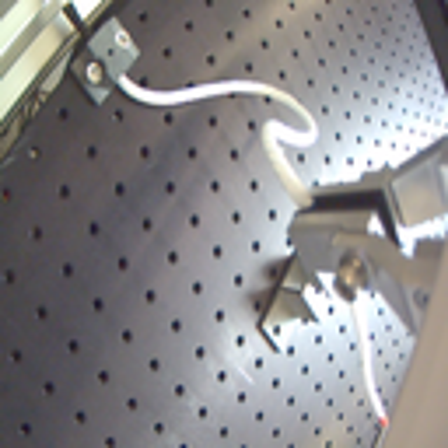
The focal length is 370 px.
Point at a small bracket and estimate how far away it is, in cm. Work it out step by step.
Pixel: (110, 54)
Opposite edges: (85, 85), (126, 33)
Apparent size = √((126 - 85)² + (85 - 33)²) = 66 px
Actual size ≈ 3.5 cm
Distance from the camera = focal length × actual size / apparent size = 370 × 3.5 / 66 = 19.6 cm
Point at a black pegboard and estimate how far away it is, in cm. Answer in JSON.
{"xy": [145, 250], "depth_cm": 22.1}
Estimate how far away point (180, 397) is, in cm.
23.5
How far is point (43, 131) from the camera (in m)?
0.19
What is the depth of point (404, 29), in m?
0.41
